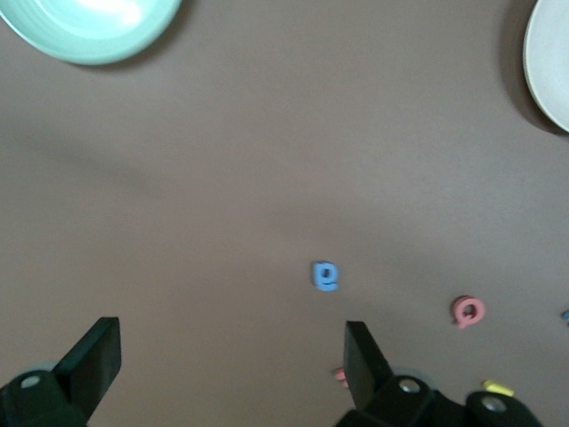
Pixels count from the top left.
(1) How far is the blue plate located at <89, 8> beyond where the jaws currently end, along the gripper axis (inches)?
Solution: 9.2
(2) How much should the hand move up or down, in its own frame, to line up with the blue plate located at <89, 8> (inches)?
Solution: 9.0 up
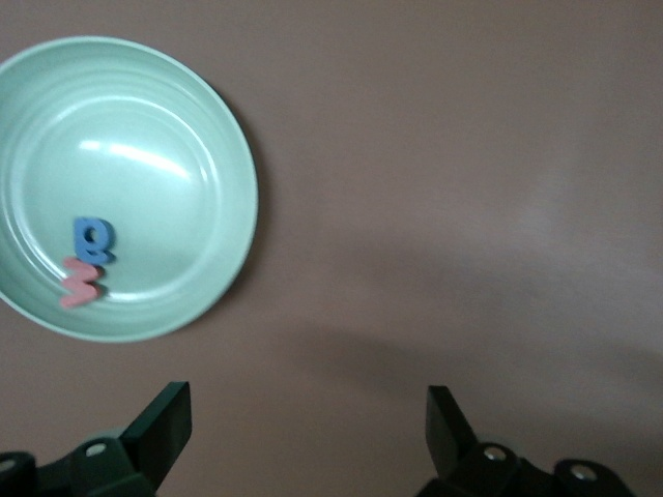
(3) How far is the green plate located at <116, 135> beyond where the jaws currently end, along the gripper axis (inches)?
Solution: 4.9
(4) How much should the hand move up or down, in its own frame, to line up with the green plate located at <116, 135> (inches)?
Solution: 5.3 up
